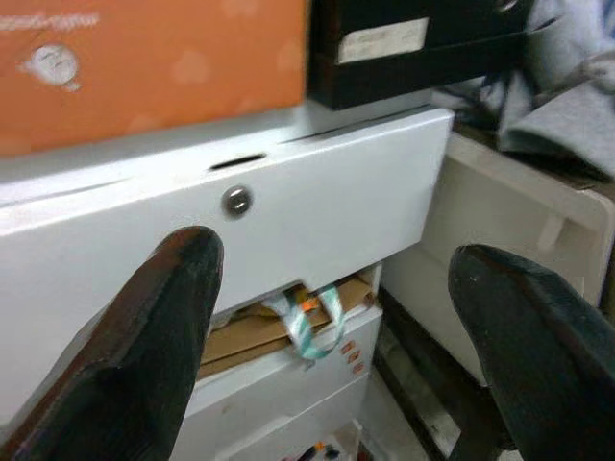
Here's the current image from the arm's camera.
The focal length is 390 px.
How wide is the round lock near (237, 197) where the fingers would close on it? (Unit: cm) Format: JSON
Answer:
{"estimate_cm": 2.0}
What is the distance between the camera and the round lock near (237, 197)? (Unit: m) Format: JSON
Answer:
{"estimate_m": 0.264}
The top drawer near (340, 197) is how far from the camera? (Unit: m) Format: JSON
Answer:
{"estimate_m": 0.320}
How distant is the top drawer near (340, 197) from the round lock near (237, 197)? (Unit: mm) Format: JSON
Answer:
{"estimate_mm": 93}
